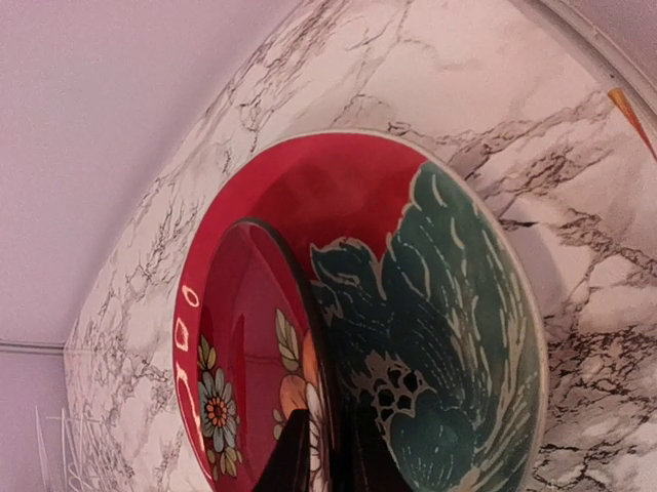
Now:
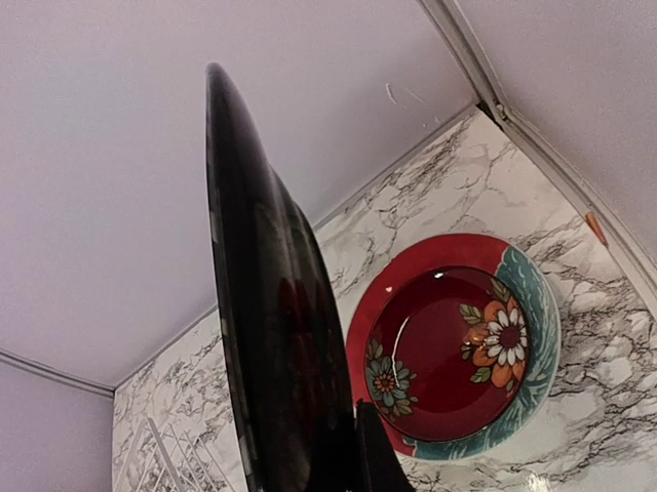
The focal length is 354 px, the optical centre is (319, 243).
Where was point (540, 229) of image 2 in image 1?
[513, 117]
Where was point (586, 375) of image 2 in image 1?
[585, 474]
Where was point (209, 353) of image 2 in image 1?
[106, 312]
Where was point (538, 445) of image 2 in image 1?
out of view
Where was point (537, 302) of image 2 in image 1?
[494, 324]
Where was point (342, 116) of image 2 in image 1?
out of view
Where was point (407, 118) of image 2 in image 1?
out of view
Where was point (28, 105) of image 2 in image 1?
out of view
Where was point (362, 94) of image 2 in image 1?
out of view
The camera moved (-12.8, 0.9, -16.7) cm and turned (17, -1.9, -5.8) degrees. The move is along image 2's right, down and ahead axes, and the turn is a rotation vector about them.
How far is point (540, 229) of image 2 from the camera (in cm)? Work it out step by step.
Match in image 1: (513, 117)
Lens distortion: too large to triangulate
Estimated depth ≈ 30.4 cm
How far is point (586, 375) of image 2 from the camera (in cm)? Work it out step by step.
Match in image 1: (585, 474)
Lens distortion: too large to triangulate
Estimated depth ≈ 22.1 cm
